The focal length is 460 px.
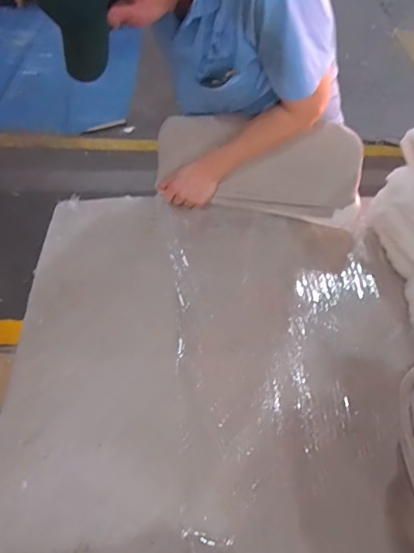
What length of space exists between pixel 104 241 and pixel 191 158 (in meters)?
0.27

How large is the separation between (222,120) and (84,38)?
1.043ft

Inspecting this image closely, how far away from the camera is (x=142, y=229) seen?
1004mm

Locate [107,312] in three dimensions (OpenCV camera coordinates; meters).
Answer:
(-0.182, 0.066, 0.835)

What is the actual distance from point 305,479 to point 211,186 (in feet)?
2.02

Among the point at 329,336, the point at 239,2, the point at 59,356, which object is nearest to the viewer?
the point at 239,2

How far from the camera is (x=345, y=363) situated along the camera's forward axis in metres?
0.82

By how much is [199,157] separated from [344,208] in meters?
0.33

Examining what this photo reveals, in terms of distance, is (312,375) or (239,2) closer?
(239,2)

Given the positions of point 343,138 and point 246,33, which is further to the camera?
point 343,138

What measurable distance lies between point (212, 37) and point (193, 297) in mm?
456

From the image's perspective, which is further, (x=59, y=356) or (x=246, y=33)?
(x=59, y=356)

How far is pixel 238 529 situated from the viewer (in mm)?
631

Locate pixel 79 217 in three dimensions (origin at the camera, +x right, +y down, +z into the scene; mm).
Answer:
(-291, -134, 1042)

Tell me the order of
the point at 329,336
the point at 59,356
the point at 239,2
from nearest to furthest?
the point at 239,2 < the point at 59,356 < the point at 329,336

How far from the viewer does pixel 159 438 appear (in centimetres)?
70.6

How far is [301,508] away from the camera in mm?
655

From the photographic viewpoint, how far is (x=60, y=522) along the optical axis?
0.62 metres

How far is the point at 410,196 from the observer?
0.90 metres

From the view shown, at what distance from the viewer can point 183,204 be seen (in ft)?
3.49

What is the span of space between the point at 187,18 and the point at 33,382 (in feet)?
2.13

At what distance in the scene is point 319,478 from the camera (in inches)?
26.79

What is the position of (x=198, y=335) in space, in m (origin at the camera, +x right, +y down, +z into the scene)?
(-0.015, 0.107, 0.838)
